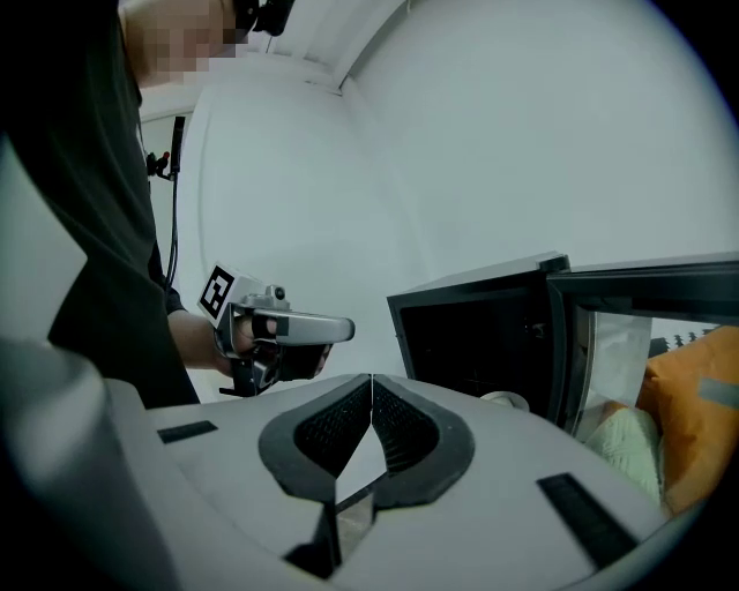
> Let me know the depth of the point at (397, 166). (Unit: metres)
About 0.87 metres
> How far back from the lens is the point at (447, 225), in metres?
About 0.74 metres
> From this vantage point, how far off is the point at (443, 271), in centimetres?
About 80 centimetres
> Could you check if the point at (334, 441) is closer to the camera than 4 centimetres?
No
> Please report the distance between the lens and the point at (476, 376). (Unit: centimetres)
About 54 centimetres
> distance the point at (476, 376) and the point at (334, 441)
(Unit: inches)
About 26 inches
